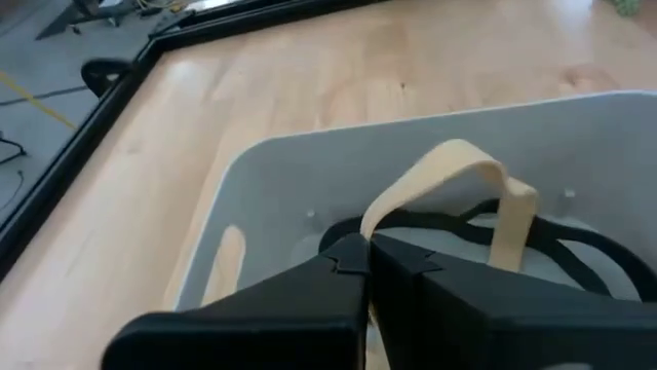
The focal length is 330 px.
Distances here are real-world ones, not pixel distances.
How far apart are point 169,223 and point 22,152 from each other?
273.7 cm

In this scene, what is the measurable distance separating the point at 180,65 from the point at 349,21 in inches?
9.20

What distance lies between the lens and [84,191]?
0.32 meters

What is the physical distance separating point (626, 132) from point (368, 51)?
0.26 meters

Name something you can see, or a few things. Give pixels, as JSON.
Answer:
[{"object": "black band", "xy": [575, 252]}, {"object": "tan rubber band", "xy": [511, 224]}]

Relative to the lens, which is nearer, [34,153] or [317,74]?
[317,74]

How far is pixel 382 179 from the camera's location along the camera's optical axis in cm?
18.1

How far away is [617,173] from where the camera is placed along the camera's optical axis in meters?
0.15

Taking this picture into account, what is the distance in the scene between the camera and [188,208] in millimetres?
270

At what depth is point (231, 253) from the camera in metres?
0.17

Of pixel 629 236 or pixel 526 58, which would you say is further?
pixel 526 58

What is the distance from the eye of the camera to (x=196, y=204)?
0.891 ft

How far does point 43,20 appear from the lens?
4.09 meters

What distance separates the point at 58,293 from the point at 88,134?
0.19 metres

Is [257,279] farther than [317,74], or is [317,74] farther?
[317,74]

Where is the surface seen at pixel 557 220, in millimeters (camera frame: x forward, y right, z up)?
(185, 128, -18)

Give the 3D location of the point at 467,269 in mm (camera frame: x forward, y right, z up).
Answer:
(64, 26, -16)

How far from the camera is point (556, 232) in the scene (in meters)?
0.17
